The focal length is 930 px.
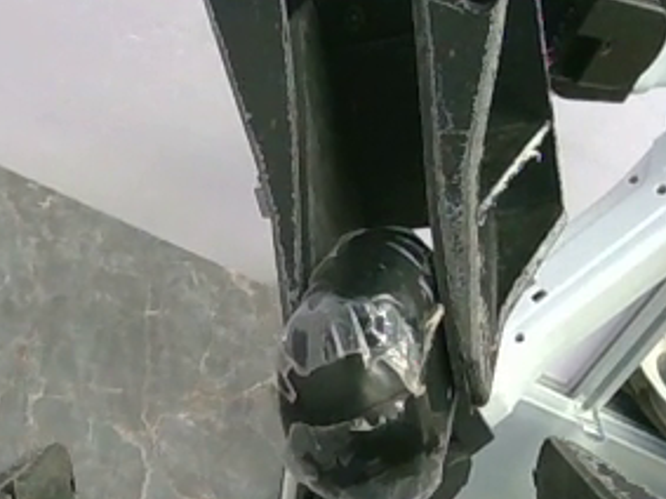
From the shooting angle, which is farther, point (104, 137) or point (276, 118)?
point (104, 137)

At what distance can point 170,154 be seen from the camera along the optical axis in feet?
2.622

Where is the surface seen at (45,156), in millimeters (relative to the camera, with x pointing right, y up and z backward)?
(-248, 79, -802)

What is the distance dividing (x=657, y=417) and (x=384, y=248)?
0.818 metres

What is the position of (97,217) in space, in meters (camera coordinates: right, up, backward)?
(-0.197, 0.026, -0.773)

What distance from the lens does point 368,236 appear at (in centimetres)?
17.7

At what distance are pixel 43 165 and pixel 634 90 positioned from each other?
1.880 ft

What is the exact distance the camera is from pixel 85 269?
0.708 meters

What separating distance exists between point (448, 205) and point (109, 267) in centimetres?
58.4

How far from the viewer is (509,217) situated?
8.51 inches

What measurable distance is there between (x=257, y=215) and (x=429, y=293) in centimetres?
66.6

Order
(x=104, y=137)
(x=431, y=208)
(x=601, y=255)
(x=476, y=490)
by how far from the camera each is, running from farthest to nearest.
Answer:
(x=104, y=137)
(x=476, y=490)
(x=601, y=255)
(x=431, y=208)

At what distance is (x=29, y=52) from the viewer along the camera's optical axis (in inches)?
30.07

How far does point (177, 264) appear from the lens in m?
0.770

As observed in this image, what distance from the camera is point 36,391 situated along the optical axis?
1.894ft

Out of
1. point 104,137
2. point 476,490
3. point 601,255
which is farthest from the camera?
point 104,137

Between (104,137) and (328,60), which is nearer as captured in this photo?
(328,60)

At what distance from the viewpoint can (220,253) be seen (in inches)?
33.15

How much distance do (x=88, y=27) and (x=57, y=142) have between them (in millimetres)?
104

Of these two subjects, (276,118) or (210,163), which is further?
(210,163)

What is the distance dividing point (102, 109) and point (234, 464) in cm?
34.0

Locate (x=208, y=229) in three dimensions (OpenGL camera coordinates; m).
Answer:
(-0.112, 0.017, -0.831)

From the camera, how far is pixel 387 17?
0.216 m
